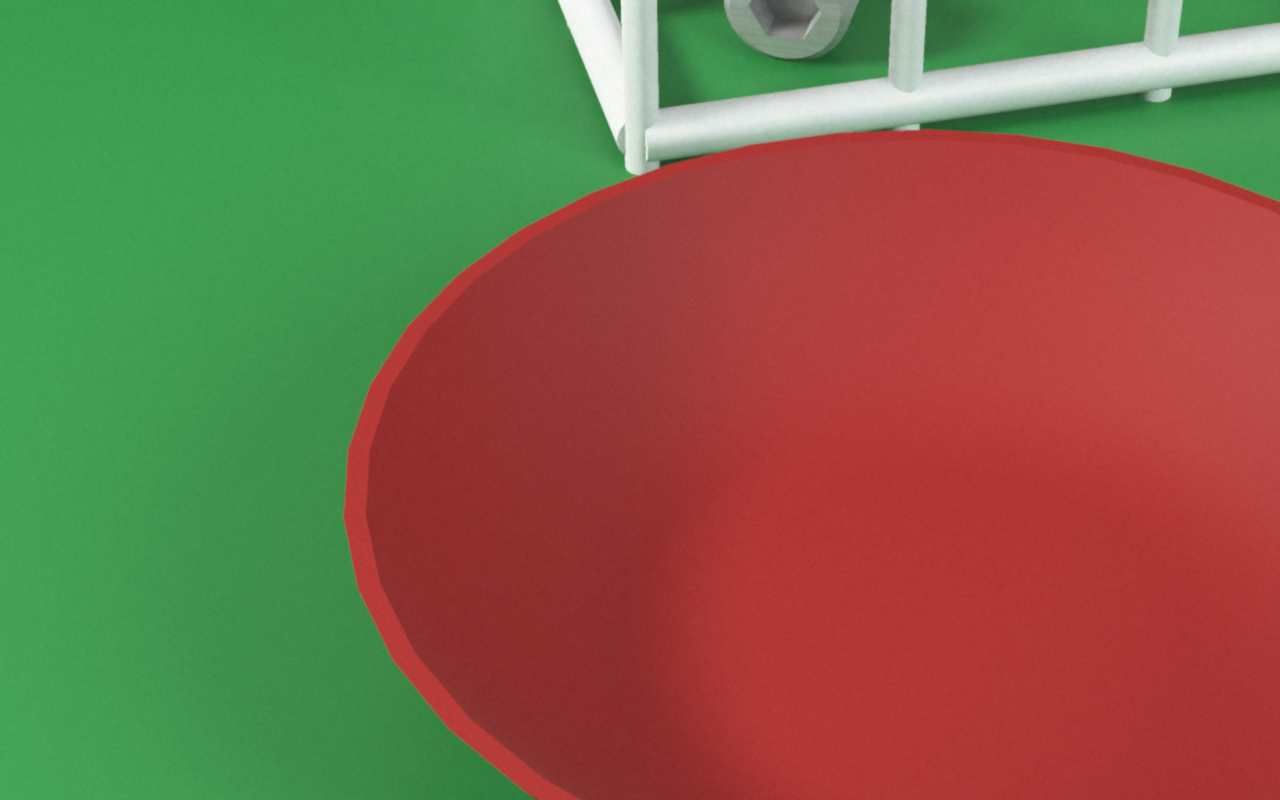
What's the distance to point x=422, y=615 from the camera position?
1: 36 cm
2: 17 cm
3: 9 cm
1: 36 cm
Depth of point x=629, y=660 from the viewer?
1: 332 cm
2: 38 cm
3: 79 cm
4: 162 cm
2: 38 cm
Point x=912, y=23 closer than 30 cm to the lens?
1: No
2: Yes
1: No
